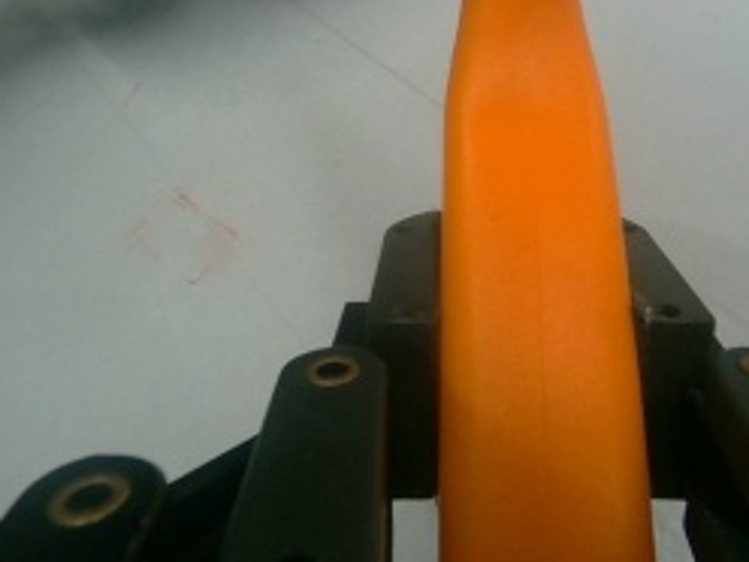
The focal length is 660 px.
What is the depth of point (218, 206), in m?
0.246
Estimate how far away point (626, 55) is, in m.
0.231
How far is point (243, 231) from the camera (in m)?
0.236
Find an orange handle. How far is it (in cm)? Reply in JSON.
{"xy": [545, 466], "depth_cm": 6.9}
